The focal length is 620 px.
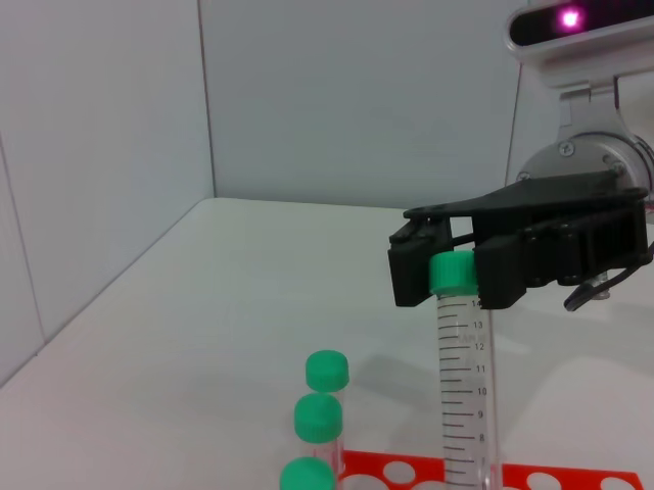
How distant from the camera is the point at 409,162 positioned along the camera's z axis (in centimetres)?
78.1

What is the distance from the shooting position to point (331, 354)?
299 millimetres

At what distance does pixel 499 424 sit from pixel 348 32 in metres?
0.485

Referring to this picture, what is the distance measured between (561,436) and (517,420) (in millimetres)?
29

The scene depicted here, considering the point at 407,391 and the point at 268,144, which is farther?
the point at 268,144

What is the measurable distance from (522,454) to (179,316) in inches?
11.88

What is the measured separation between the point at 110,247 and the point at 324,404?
1.283 feet

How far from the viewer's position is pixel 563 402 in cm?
44.9

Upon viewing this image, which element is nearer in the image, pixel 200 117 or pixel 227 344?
pixel 227 344

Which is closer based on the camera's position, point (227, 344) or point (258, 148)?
point (227, 344)

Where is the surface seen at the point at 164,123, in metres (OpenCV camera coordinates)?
(-0.169, -0.136, 0.678)

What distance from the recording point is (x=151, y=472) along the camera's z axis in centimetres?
38.3

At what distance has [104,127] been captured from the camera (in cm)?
56.1

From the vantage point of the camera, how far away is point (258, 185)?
2.705ft

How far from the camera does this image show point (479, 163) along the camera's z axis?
0.768 meters

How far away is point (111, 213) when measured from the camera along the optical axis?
1.934 feet

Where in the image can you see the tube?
(461, 398)

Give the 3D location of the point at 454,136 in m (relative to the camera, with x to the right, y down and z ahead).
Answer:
(0.163, -0.136, 0.758)
